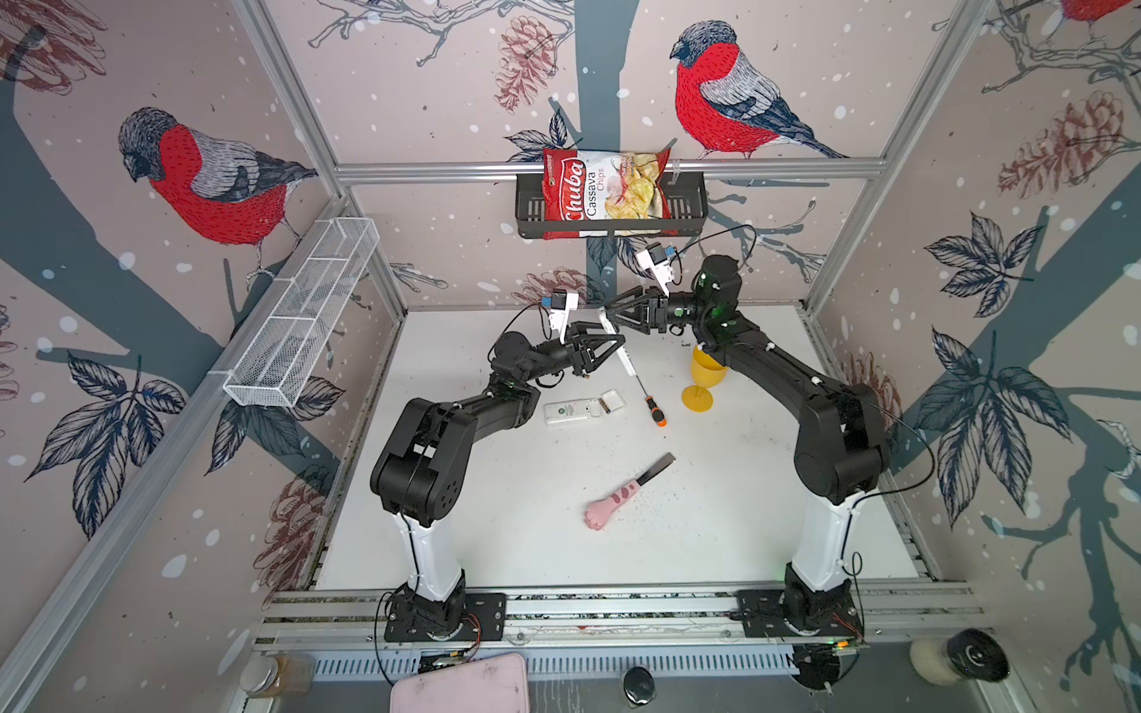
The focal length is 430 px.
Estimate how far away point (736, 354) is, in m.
0.673
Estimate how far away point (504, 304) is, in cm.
127.3
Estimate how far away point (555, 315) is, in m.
0.754
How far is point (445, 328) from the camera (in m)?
1.207
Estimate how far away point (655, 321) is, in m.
0.724
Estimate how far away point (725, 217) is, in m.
1.079
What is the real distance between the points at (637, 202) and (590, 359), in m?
0.367
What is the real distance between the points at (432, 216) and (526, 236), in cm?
29.3
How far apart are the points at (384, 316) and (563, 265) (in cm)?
53.0
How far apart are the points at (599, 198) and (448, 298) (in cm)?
58.8
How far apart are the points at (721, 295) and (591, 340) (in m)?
0.223
